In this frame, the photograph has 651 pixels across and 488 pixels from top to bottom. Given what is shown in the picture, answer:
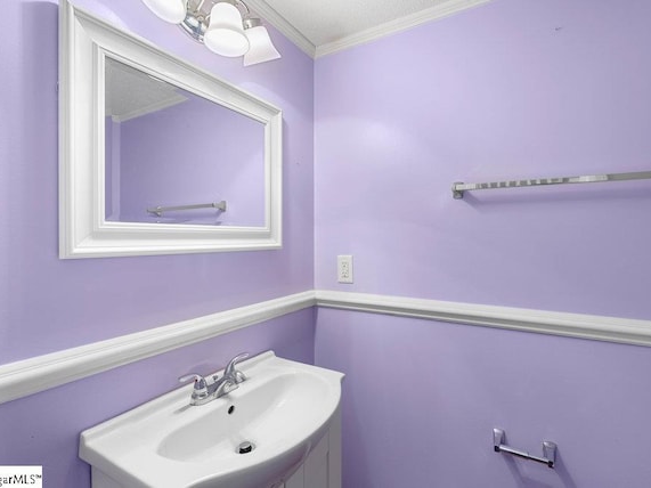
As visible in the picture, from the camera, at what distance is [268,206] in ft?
3.97

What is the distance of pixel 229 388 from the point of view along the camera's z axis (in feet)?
3.12

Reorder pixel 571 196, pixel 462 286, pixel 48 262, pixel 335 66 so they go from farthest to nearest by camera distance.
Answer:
pixel 335 66, pixel 462 286, pixel 571 196, pixel 48 262

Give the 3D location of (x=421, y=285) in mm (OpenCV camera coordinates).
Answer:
(363, 156, 1195)

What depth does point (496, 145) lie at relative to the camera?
1.06m

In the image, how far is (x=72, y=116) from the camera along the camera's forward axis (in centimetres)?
70

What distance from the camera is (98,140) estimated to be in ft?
2.45

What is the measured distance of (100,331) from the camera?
2.48 feet

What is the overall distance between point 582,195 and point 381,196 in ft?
2.13

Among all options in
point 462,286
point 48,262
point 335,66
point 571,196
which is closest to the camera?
point 48,262

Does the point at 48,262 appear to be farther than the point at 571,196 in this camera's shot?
No

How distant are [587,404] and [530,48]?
1.12 m

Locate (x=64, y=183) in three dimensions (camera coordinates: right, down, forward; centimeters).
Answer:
(-54, -13, 69)

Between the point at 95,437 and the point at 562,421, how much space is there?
49.7 inches

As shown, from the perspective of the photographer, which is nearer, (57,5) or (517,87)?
(57,5)

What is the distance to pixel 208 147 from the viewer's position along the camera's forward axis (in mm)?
1029

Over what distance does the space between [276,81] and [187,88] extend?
414mm

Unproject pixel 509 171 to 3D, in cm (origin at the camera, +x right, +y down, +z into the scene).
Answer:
(61, -24, 104)

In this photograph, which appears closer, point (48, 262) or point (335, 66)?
point (48, 262)

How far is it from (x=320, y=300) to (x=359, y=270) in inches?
8.7

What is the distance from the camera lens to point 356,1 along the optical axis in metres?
1.13

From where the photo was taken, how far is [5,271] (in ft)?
2.06

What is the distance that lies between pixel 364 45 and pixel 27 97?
1.12m
